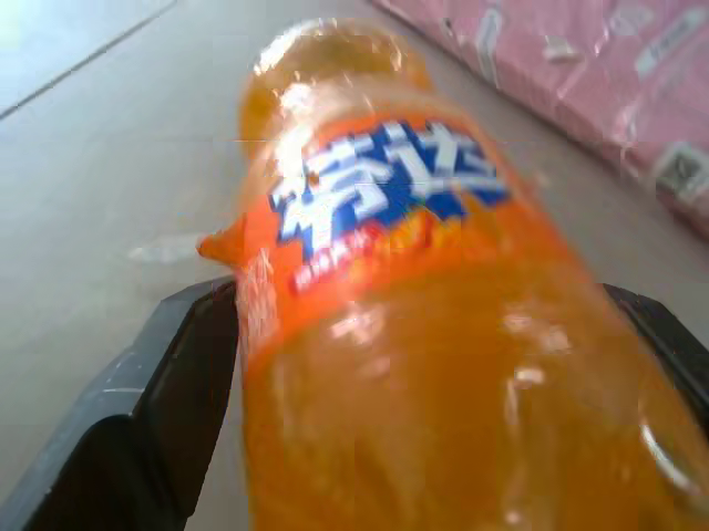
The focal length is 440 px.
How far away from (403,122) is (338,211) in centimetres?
2.3

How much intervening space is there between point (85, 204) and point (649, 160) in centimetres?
19.1

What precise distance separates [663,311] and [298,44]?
99 mm

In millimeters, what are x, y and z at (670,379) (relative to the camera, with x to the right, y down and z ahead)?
(47, 17, 64)

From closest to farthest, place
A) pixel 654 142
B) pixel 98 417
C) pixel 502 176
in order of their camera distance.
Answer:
pixel 98 417, pixel 502 176, pixel 654 142

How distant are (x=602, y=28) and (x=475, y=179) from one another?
143mm

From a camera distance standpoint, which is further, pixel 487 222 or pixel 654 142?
pixel 654 142

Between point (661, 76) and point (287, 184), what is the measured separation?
0.498 ft

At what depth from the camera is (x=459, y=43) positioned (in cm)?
20.6

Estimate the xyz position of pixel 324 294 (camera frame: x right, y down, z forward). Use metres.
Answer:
(-0.004, 0.004, 0.063)

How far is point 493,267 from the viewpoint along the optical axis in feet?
0.209

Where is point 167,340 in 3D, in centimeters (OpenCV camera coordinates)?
(-2.9, 1.1, 6.7)

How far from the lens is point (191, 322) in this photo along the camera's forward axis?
0.234ft

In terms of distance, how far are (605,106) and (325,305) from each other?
15.8 centimetres

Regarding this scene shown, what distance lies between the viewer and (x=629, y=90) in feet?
0.513

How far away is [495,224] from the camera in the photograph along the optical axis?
0.069 m

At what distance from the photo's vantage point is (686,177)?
0.151 m

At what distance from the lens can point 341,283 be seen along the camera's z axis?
0.205 ft

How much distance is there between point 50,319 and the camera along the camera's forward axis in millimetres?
106

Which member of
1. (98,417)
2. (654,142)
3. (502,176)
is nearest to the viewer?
(98,417)

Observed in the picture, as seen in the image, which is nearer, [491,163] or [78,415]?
[78,415]

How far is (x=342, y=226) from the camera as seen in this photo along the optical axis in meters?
0.065
